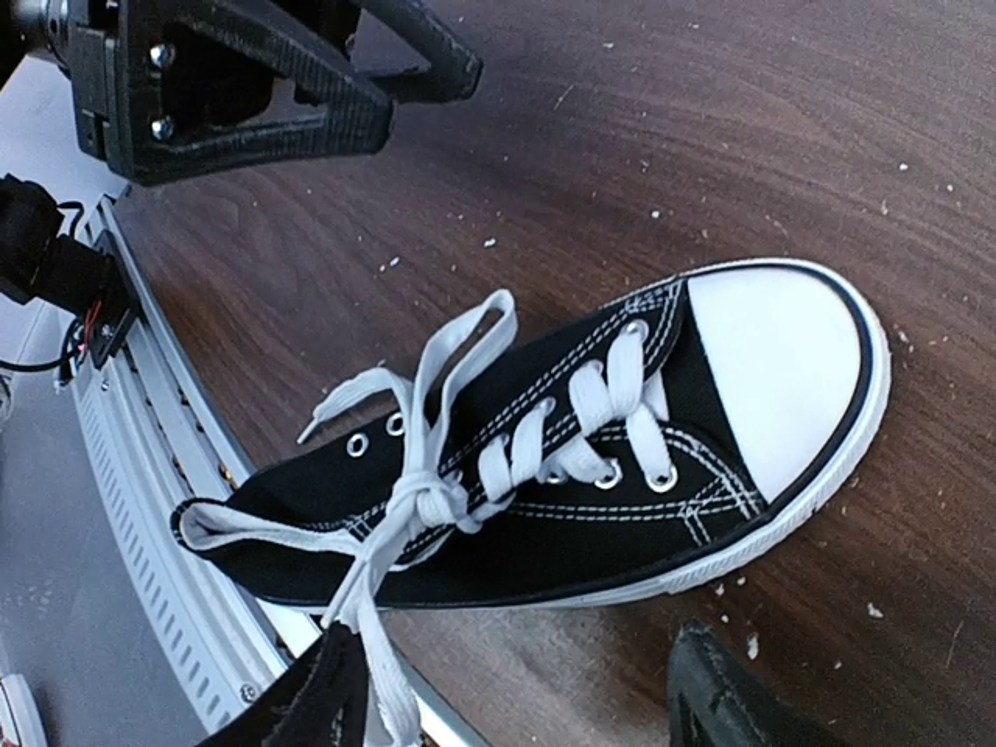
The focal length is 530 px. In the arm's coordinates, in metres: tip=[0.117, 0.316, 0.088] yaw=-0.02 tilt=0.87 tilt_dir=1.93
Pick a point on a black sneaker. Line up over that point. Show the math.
Black sneaker: pixel (592, 469)
Spot straight below the gripper: (612, 614)
Error right in the image ≈ 0.004 m
Error up in the image ≈ 0.044 m
Image right, in the arm's axes = (cos(yaw), sin(yaw)) = (cos(-0.02), sin(-0.02)) = (1.000, -0.020)
Image up, in the arm's axes = (-sin(yaw), cos(yaw)) = (0.020, 1.000)
Move = error right · image right + error up · image up = 0.004 · (1.000, -0.020) + 0.044 · (0.020, 1.000) = (0.005, 0.044) m
Target = tip + move = (0.117, 0.316) + (0.005, 0.044) = (0.122, 0.360) m
Distance to move = √(0.005² + 0.044²) = 0.044 m
Already lined up (within 0.02 m)? 0.044 ≥ 0.02, so no
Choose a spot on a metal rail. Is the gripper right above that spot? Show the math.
Metal rail: pixel (157, 469)
Spot straight below the gripper: (612, 614)
Error right in the image ≈ -0.275 m
Error up in the image ≈ 0.065 m
Image right, in the arm's axes = (cos(yaw), sin(yaw)) = (cos(-0.02), sin(-0.02)) = (1.000, -0.020)
Image up, in the arm's axes = (-sin(yaw), cos(yaw)) = (0.020, 1.000)
Move = error right · image right + error up · image up = -0.275 · (1.000, -0.020) + 0.065 · (0.020, 1.000) = (-0.274, 0.071) m
Target = tip + move = (0.117, 0.316) + (-0.274, 0.071) = (-0.157, 0.387) m
Distance to move = √((-0.274)² + 0.071²) = 0.283 m
Lined up (within 0.02 m)? 0.283 ≥ 0.02, so no
